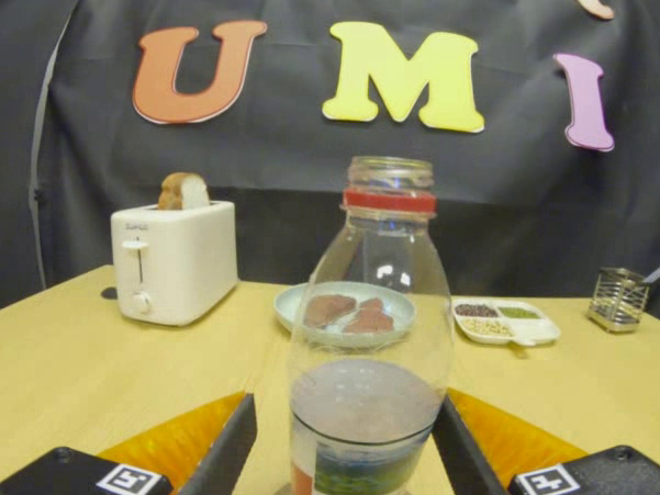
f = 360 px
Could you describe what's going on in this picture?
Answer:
A gripper with orange-lined fingers is positioned around a clear, open bottle at a table. Behind it are a white toaster with bread in it, a pale bowl holding brownish-red pieces, a white divided dish of small grains or beans, and a small wire basket. Colorful letters hang on a dark backdrop at the back.
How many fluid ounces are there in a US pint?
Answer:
There are 16 US fluid ounces in a US pint.
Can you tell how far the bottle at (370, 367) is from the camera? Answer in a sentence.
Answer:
The bottle at (370, 367) appears at a camera distance of 10.3 cm.
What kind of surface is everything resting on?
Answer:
Everything rests on a light yellowish tabletop that looks like wood.
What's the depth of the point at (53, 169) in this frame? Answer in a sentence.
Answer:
Looking through the camera, the point at (53, 169) is about 68.2 cm away.
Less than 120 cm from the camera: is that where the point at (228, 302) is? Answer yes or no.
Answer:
yes
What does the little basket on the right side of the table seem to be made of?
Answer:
It seems to be made of metal wire.
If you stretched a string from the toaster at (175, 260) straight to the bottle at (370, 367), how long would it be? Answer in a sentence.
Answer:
The distance of the toaster at (175, 260) from the bottle at (370, 367) is about 37.0 cm.
